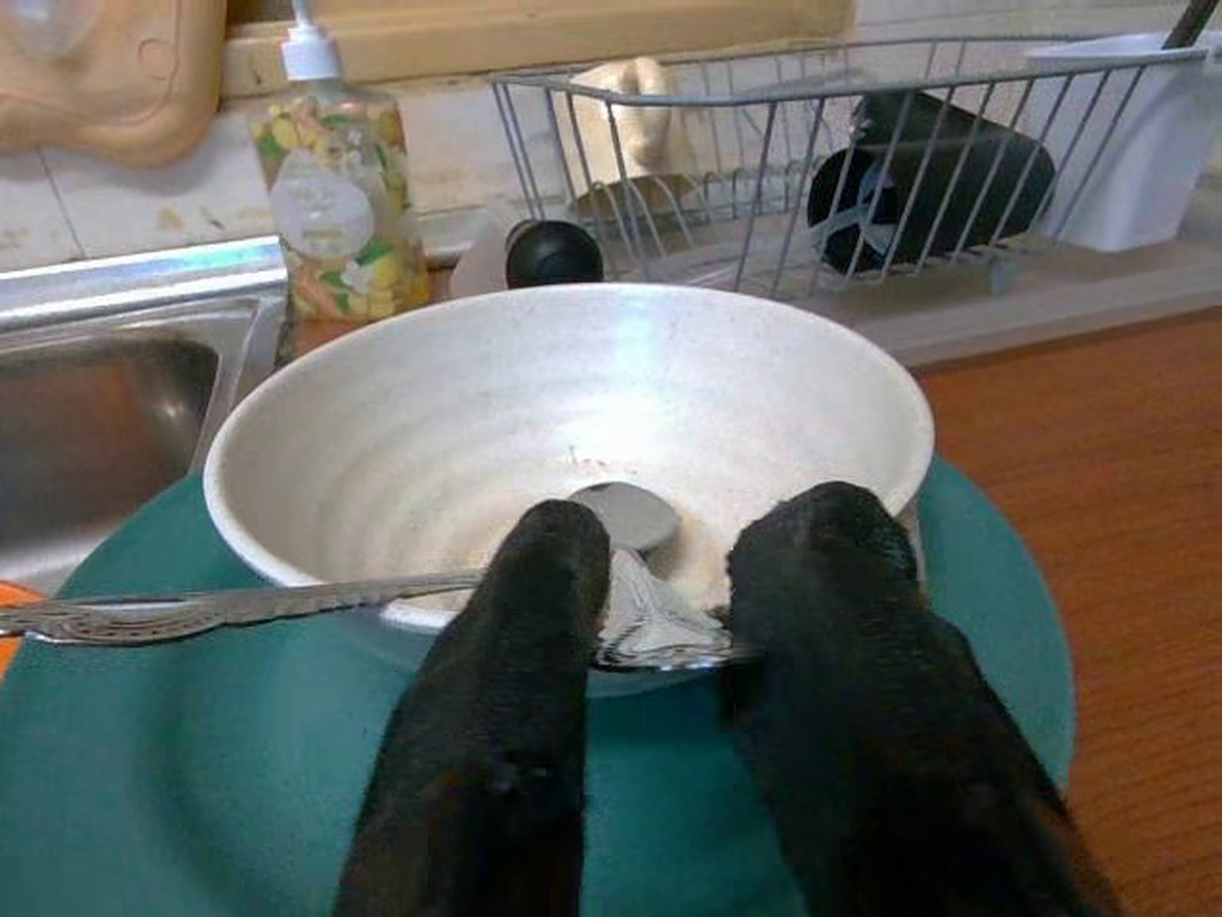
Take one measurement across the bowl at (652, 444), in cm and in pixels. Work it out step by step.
Actual span: about 15.6 cm
Opposite edges: (226, 421), (930, 459)
Span in pixels = sqrt((930 - 226)^2 + (459 - 421)^2) = 705 px
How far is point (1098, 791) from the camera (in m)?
0.165
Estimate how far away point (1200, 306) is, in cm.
37.5
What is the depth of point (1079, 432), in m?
0.287
